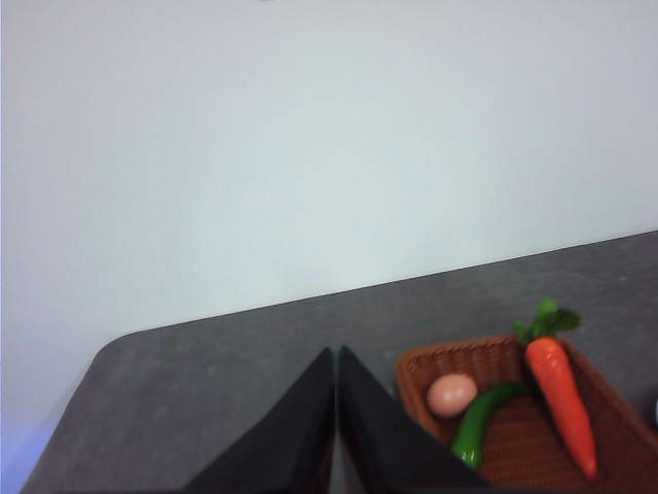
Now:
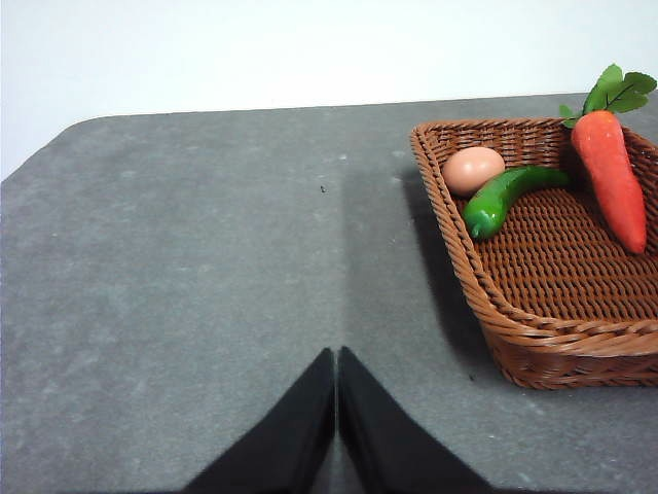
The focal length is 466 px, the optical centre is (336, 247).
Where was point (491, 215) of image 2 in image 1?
[471, 454]
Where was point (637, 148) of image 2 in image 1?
[580, 369]
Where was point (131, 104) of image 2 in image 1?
[152, 321]
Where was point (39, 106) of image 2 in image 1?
[72, 335]
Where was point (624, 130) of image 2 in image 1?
[567, 349]
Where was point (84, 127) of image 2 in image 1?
[114, 350]
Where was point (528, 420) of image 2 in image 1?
out of view
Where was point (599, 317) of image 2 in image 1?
out of view
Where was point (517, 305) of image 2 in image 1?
out of view
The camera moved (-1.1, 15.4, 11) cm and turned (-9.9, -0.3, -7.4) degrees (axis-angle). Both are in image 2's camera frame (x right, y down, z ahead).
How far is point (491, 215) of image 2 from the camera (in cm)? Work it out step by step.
Match in image 1: (471, 454)
Lens distortion: small
Without the rotation = (471, 454) rotated by (9.9, 0.3, 7.4) degrees = (444, 379)
Disparity in y = 379 - 215 = 164 px
Pixels from centre = 379 - 247 = 132 px
Depth = (focal length · move down - pixels from centre · move ahead) / disparity = (466 · 15.4 - 132 · 11) / 164 = (7176.4 - 1452) / 164 = 5724.4 / 164 = 34.9 cm
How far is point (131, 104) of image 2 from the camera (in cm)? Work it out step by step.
Match in image 1: (152, 321)
Lens distortion: small
Without the rotation = (152, 321) rotated by (9.9, 0.3, 7.4) degrees = (154, 216)
Disparity in y = 216 - 104 = 112 px
Pixels from centre = 216 - 247 = -31 px
Depth = (focal length · move down - pixels from centre · move ahead) / disparity = (466 · 15.4 - (-31) · 11) / 112 = (7176.4 - (-341)) / 112 = 7517.4 / 112 = 67.1 cm
